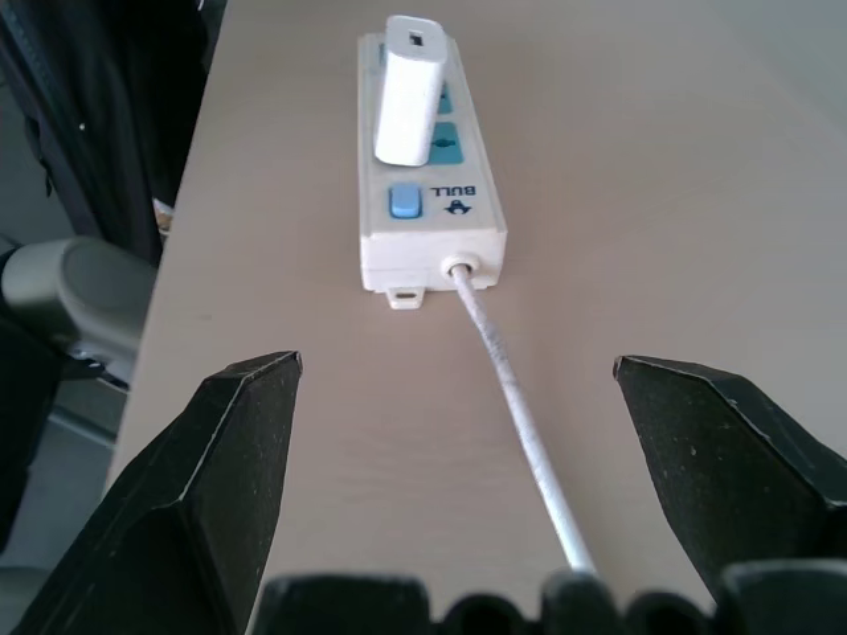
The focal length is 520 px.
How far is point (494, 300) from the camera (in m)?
0.24
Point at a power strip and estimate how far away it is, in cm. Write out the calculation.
Position in the image: (430, 218)
Endpoints: (359, 172), (490, 170)
Size in the image = √((490 - 359)² + (172 - 170)²) = 131 px
Actual size ≈ 5.7 cm
Distance from the camera = focal length · actual size / size in the image = 520 · 5.7 / 131 = 22.6 cm
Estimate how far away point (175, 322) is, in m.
0.22
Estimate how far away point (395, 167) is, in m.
0.23
